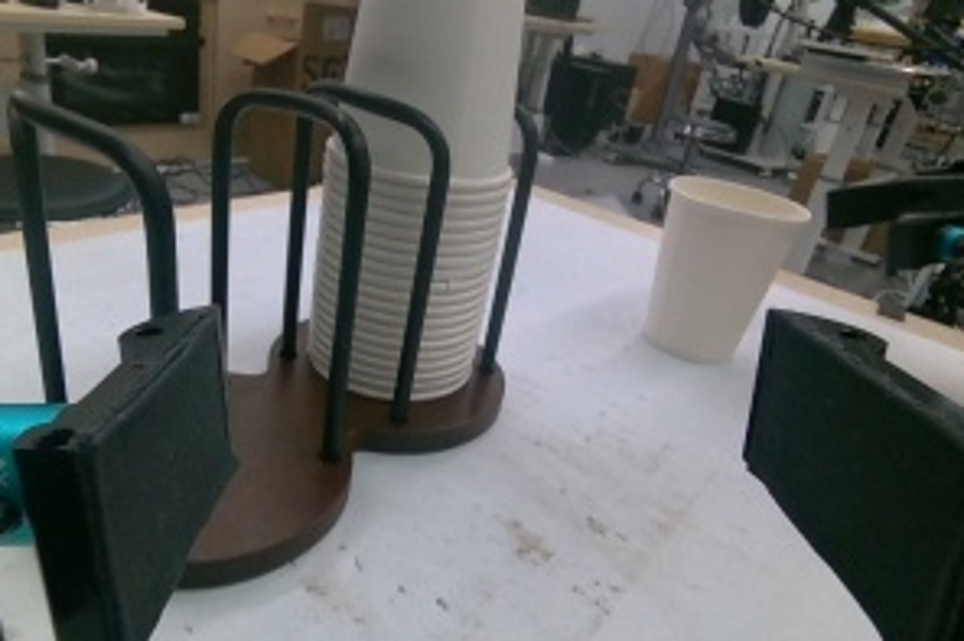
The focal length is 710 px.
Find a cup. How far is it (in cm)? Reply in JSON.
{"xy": [734, 226], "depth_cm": 35.8}
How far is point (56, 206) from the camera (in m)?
1.040
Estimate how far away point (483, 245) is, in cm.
28.1
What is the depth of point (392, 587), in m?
0.222
